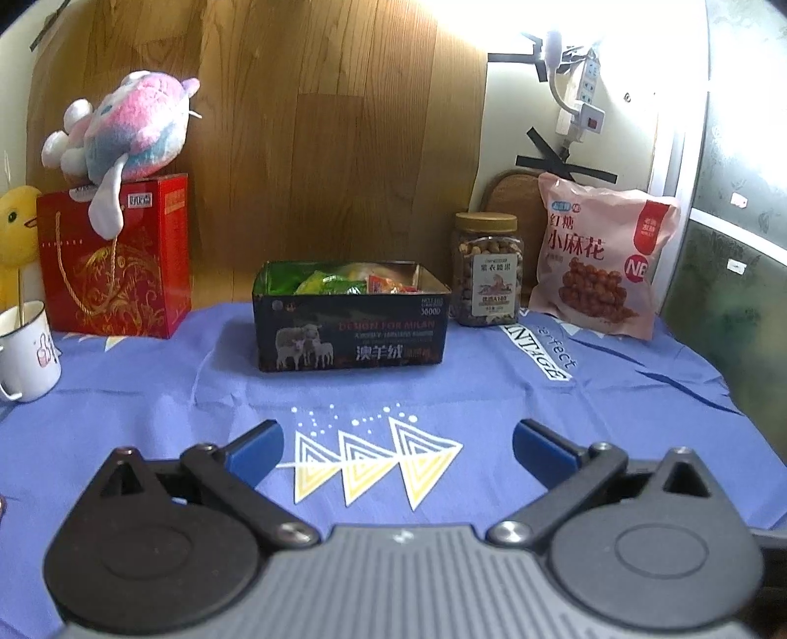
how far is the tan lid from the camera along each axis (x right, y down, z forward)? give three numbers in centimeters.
(10.9, -15.2, 45.5)

